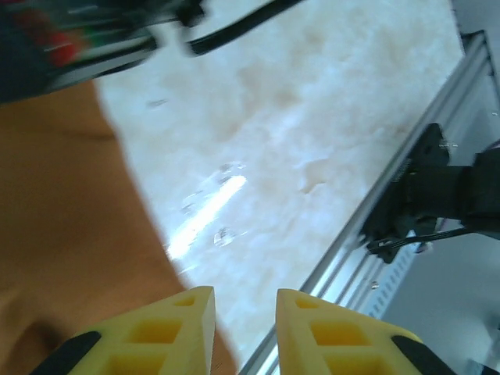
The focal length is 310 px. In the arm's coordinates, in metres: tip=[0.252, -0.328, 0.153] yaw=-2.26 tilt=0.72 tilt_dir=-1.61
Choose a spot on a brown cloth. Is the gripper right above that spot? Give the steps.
Brown cloth: pixel (83, 261)
Where the gripper would land: (131, 233)
Error right in the image ≈ -0.028 m
Error up in the image ≈ -0.014 m
Image right, in the arm's axes = (cos(yaw), sin(yaw)) = (cos(-2.26), sin(-2.26)) = (-0.636, -0.772)
Image up, in the arm's axes = (-sin(yaw), cos(yaw)) = (0.772, -0.636)
Move = error right · image right + error up · image up = -0.028 · (-0.636, -0.772) + (-0.014) · (0.772, -0.636) = (0.007, 0.031) m
New position = tip + move = (0.252, -0.328) + (0.007, 0.031) = (0.259, -0.297) m
Distance to move = √(0.007² + 0.031²) = 0.032 m
Lined up (within 0.02 m)? 0.032 ≥ 0.02, so no
